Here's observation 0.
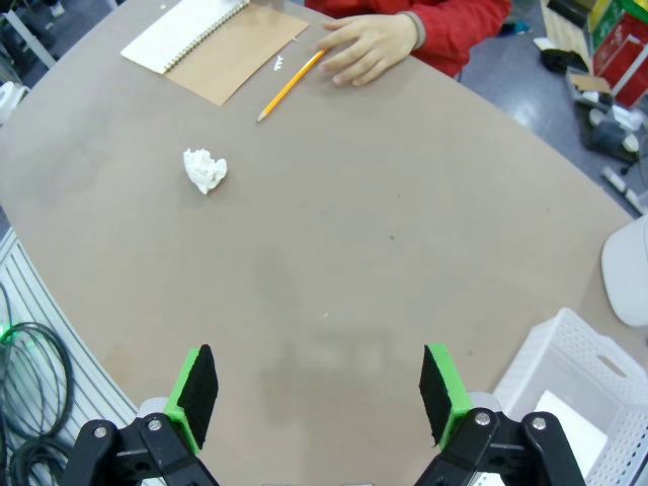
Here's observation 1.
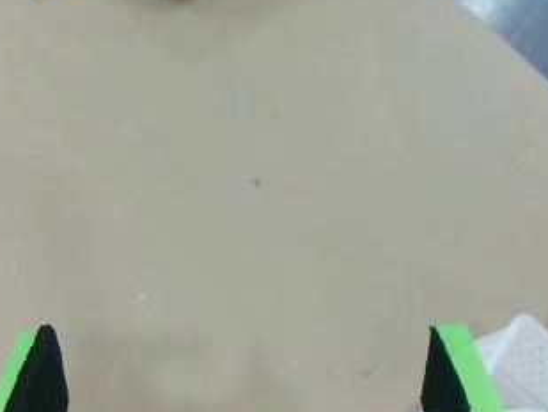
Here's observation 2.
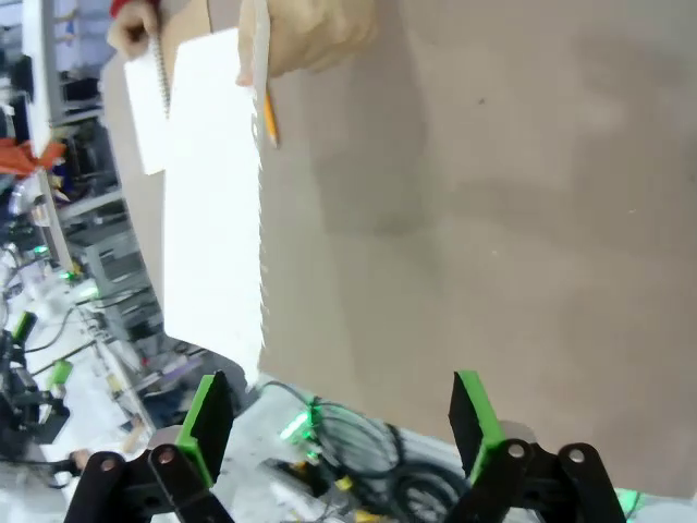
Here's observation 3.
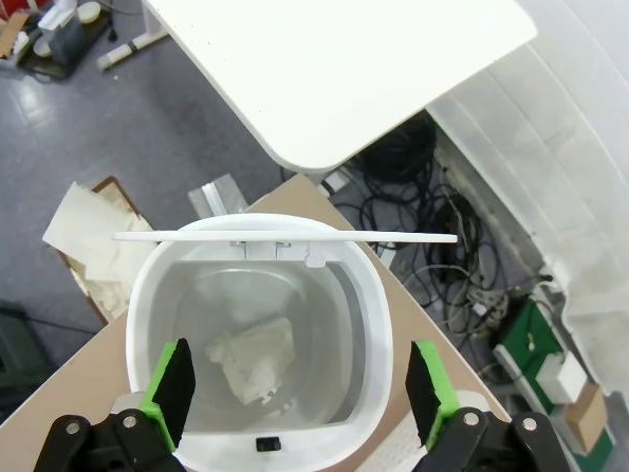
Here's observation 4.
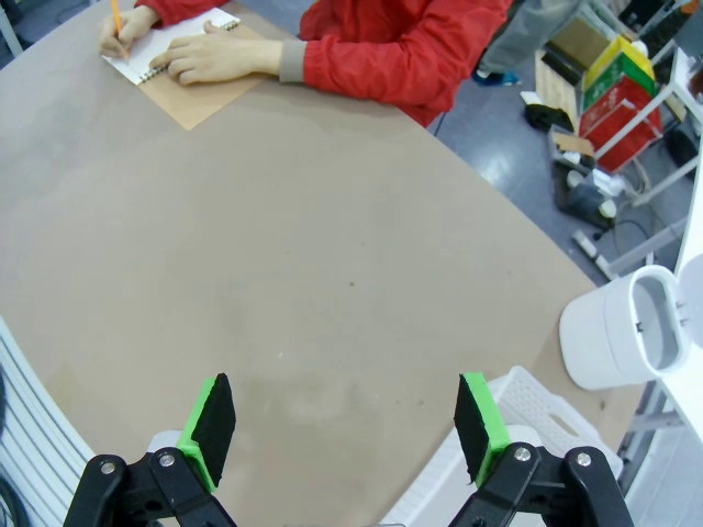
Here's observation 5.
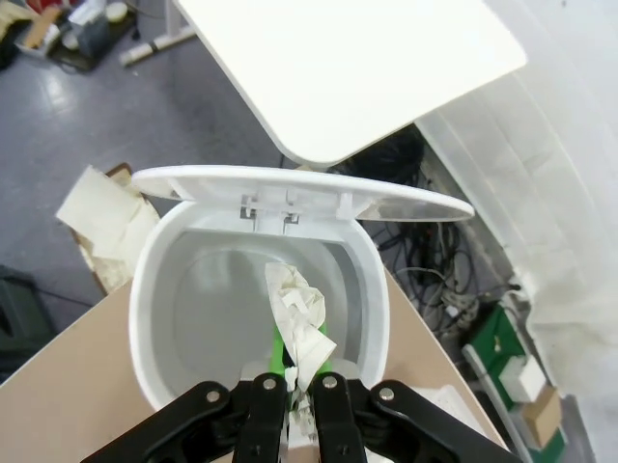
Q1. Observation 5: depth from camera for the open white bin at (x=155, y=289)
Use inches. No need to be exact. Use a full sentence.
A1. The depth of the open white bin at (x=155, y=289) is 7 in.

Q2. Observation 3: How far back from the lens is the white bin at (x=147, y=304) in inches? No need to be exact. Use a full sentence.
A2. The depth of the white bin at (x=147, y=304) is 7 in.

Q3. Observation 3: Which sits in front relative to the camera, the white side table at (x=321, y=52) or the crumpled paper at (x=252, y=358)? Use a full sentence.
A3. Depth-wise, of the white side table at (x=321, y=52) and the crumpled paper at (x=252, y=358), the nearer is the crumpled paper.

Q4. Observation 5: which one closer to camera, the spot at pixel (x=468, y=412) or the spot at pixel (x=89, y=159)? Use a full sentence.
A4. Between the spot at pixel (x=468, y=412) and the spot at pixel (x=89, y=159), the one closer to the camera is the spot at pixel (x=468, y=412).

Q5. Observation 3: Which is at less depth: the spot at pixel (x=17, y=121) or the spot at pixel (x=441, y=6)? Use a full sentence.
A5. Comparing the spot at pixel (x=17, y=121) and the spot at pixel (x=441, y=6), the smaller distance from the camera belongs to the spot at pixel (x=441, y=6).

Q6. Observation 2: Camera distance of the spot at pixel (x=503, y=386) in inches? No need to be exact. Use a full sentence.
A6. In camera coordinates, the spot at pixel (x=503, y=386) has a depth of 13 in.

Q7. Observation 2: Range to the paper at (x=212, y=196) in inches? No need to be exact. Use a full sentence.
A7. Seen from the camera, the paper at (x=212, y=196) lies at a depth of 9 in.

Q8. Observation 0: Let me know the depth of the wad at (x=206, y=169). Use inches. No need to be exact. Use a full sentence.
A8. The distance between the lens and the wad at (x=206, y=169) is 17 in.

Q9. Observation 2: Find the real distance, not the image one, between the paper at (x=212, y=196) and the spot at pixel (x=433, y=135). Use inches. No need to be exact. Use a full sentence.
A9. Measured point to point, the paper at (x=212, y=196) and the spot at pixel (x=433, y=135) are 7 in apart.

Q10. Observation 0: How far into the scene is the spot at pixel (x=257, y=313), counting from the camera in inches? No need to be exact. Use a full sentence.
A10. The spot at pixel (x=257, y=313) has a depth from the camera of 15 in.

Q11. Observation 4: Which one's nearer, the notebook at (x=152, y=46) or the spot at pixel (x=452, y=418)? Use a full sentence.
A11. Of the two, the notebook at (x=152, y=46) and the spot at pixel (x=452, y=418), the one nearest the camera is the spot at pixel (x=452, y=418).

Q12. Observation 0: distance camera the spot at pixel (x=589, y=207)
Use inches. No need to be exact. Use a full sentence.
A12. The distance between the lens and the spot at pixel (x=589, y=207) is 16 in.

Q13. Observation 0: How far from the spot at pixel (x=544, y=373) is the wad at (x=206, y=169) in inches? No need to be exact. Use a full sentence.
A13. The distance from the wad at (x=206, y=169) to the spot at pixel (x=544, y=373) is 18 in.

